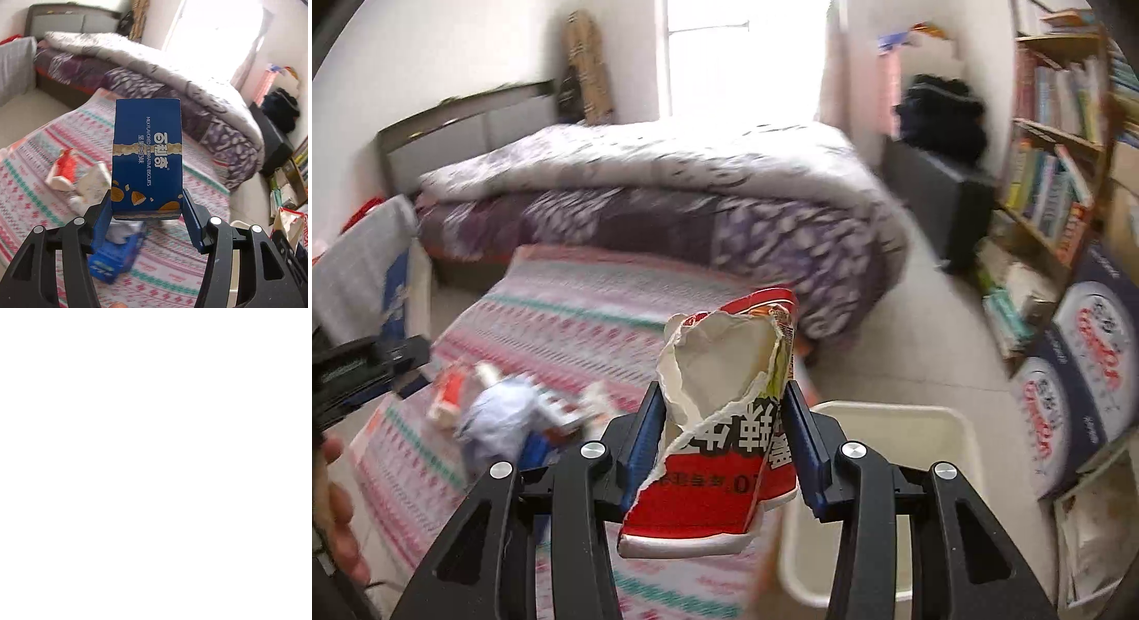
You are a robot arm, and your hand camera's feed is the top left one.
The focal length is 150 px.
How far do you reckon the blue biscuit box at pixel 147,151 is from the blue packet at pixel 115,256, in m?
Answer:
Approx. 0.199m.
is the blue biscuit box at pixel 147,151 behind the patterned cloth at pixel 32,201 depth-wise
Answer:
No.
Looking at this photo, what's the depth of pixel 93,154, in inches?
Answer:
Approx. 14.2in.
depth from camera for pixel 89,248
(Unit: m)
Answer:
Approx. 0.057m.
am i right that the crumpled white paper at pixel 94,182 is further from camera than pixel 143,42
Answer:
No.
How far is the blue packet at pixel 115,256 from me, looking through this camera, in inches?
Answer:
Approx. 7.6in.
